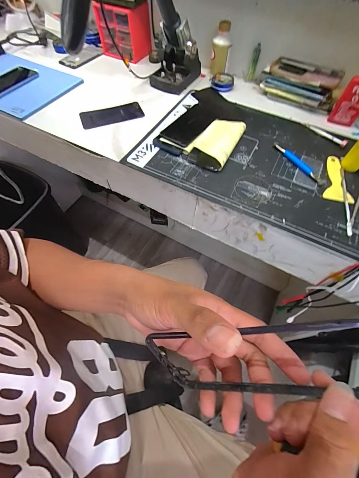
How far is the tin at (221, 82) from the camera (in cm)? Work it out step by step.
Opposite edges: (210, 82), (234, 82)
Actual span ≈ 6.6 cm
Span in the image = 234 - 210 = 24 px
Focal length ≈ 220 px
Depth = focal length × actual span / span in the image = 220 × 6.6 / 24 = 60.5 cm
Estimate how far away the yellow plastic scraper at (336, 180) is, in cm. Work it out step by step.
Opposite edges: (335, 156), (335, 201)
Actual span ≈ 9.1 cm
Span in the image = 201 - 156 = 45 px
Depth = focal length × actual span / span in the image = 220 × 9.1 / 45 = 44.5 cm
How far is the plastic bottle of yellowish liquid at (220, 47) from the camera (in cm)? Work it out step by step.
Opposite edges: (224, 19), (218, 73)
Actual span ≈ 15.0 cm
Span in the image = √((224 - 218)² + (73 - 19)²) = 54 px
Depth = focal length × actual span / span in the image = 220 × 15.0 / 54 = 61.1 cm
